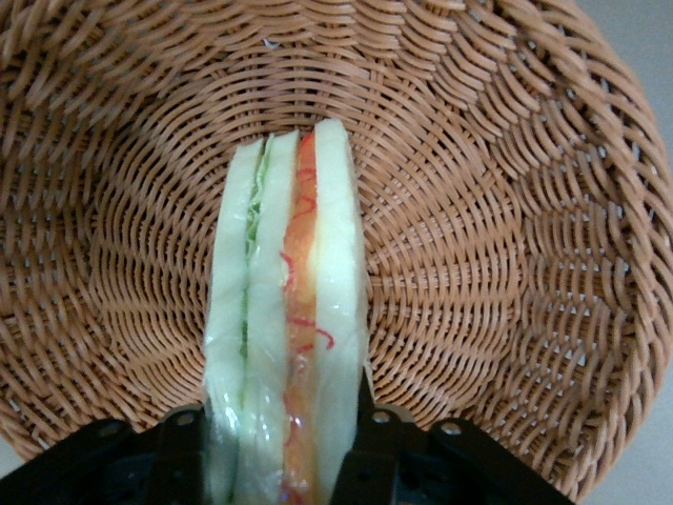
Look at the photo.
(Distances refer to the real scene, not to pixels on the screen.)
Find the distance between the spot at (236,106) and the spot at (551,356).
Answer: Approx. 178 mm.
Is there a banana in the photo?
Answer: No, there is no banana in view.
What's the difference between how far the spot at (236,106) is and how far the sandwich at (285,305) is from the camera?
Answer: Approx. 58 mm.
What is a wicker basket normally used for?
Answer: It is normally used for holding or carrying things, such as food.
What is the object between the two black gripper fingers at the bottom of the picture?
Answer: It is a sandwich in clear plastic wrap.
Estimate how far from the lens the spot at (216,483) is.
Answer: Approx. 109 mm.
